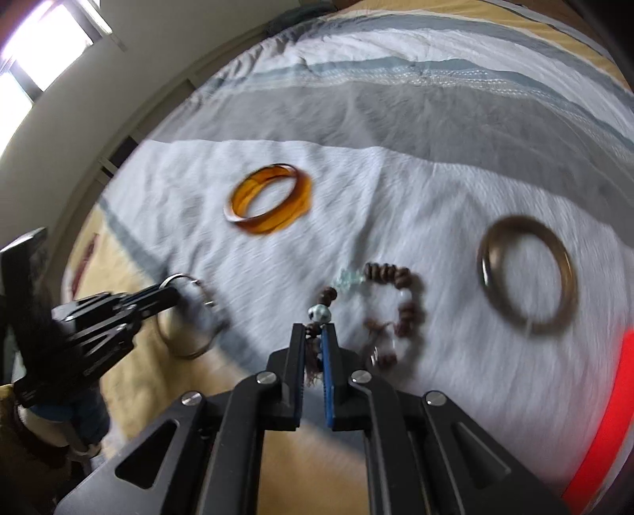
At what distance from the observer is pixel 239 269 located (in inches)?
7.15

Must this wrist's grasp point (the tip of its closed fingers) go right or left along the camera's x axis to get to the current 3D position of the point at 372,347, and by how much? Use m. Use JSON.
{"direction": "right", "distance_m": 0.030}

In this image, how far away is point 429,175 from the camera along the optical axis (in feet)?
0.505

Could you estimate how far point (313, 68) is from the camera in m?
0.338

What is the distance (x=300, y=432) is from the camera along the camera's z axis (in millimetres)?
116

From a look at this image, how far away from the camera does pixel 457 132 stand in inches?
6.37

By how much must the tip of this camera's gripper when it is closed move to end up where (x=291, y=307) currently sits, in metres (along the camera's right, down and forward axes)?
(-0.015, -0.011, 0.022)

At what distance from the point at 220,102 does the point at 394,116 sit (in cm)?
39.5

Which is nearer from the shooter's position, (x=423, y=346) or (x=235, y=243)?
(x=423, y=346)

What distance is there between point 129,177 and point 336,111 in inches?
17.82

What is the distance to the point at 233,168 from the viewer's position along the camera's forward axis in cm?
24.9

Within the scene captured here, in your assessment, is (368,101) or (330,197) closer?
(330,197)

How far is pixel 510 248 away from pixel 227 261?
20.6cm

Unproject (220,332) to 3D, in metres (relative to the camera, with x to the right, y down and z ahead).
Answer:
(-0.069, 0.048, 0.165)

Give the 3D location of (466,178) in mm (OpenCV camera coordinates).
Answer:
(109, -64, 142)

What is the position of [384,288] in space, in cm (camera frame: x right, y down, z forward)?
(4.0, 1.2, 13.3)

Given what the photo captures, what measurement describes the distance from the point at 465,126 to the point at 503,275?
0.146 meters

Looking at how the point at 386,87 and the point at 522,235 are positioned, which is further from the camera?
the point at 386,87

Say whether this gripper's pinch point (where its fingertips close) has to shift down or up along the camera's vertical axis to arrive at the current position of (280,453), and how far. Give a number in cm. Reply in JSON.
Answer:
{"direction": "down", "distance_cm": 7.6}

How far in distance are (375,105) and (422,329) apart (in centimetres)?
23.4

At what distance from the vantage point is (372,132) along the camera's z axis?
197 millimetres

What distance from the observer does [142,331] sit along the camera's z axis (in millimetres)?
194

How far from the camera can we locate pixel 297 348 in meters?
0.099

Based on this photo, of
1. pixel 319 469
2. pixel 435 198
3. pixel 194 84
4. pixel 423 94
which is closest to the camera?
pixel 319 469

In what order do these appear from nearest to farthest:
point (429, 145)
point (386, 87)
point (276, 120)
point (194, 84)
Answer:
point (429, 145) → point (386, 87) → point (276, 120) → point (194, 84)

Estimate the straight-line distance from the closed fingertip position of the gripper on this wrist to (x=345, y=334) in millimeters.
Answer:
17

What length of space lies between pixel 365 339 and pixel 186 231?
20.8 centimetres
